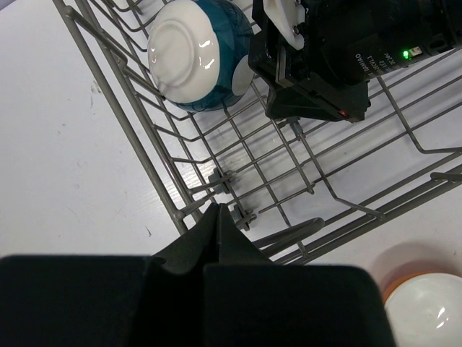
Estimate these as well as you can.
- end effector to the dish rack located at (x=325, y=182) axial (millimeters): 140
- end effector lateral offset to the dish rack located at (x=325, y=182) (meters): right 0.124
